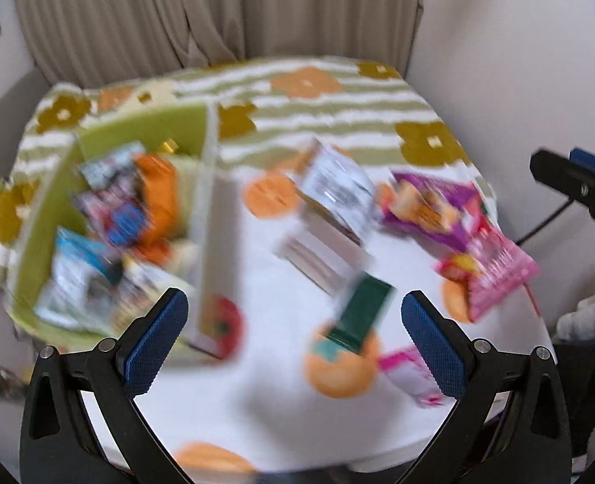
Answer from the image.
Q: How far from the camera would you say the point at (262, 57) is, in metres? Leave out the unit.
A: 1.026
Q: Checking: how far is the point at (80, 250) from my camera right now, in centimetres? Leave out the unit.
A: 22.9
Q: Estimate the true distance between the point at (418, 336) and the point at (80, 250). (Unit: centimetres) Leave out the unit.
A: 34.5
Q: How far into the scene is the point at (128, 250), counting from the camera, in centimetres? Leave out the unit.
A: 24.6
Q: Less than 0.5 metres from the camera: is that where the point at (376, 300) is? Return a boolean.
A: True
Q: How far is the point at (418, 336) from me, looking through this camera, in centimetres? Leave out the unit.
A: 9.3
